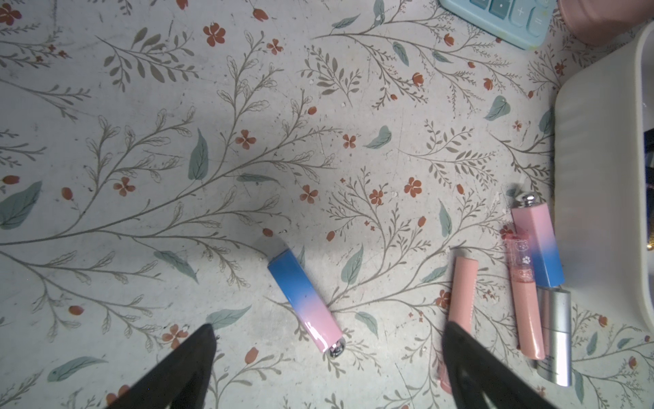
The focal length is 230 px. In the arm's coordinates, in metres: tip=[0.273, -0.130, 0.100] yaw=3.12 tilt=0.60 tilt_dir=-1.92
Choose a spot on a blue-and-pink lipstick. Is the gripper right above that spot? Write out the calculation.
Blue-and-pink lipstick: at (305, 301)
Spot straight below the gripper: (306, 292)
Gap right in the picture ≈ -0.001 m
Gap up in the picture ≈ -0.006 m
Picture right, in the arm's axes = (cos(yaw), sin(yaw)) = (cos(3.12), sin(3.12)) = (-1.000, 0.022)
Picture up, in the arm's axes = (-sin(yaw), cos(yaw)) = (-0.022, -1.000)
Move = gap right * picture right + gap up * picture up = -0.001 * (-1.000, 0.022) + (-0.006) * (-0.022, -1.000) = (0.001, 0.006) m
Goal = tip + move = (0.273, -0.130) + (0.001, 0.006) = (0.274, -0.124) m
Distance to move = sqrt(0.001^2 + 0.006^2) = 0.006 m
Lined up (within 0.02 m)? 0.006 < 0.02, so yes
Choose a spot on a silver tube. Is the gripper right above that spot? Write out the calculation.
Silver tube: at (555, 339)
Spot straight below the gripper: (306, 292)
Gap right in the picture ≈ 0.224 m
Gap up in the picture ≈ -0.053 m
Picture right, in the arm's axes = (cos(yaw), sin(yaw)) = (cos(3.12), sin(3.12)) = (-1.000, 0.022)
Picture up, in the arm's axes = (-sin(yaw), cos(yaw)) = (-0.022, -1.000)
Move = gap right * picture right + gap up * picture up = 0.224 * (-1.000, 0.022) + (-0.053) * (-0.022, -1.000) = (-0.223, 0.058) m
Goal = tip + move = (0.273, -0.130) + (-0.223, 0.058) = (0.050, -0.072) m
Distance to move = sqrt((-0.223)^2 + 0.058^2) = 0.230 m
Lined up (within 0.02 m)? 0.230 >= 0.02, so no
